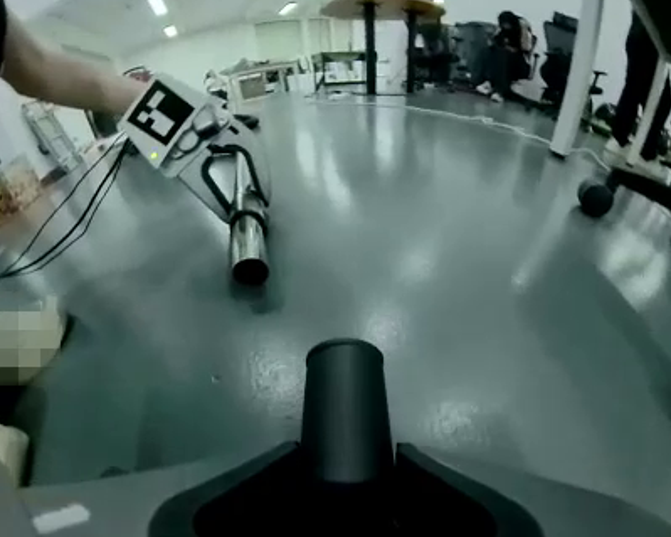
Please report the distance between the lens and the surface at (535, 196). 41.8 cm.
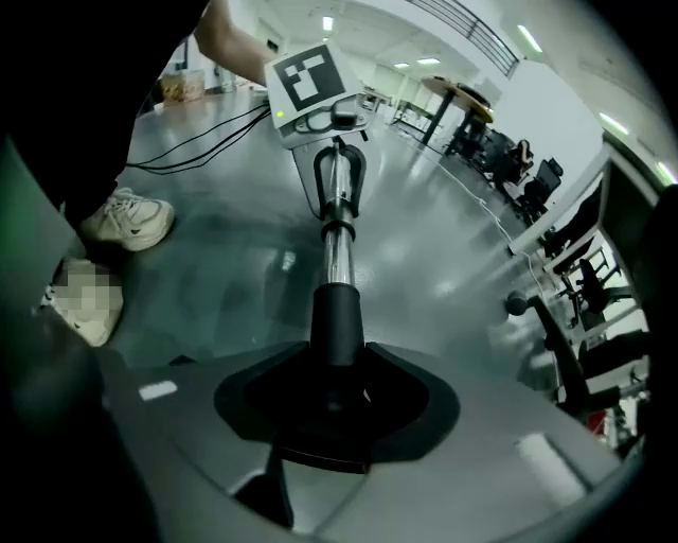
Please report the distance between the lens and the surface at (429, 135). 141.4 cm.
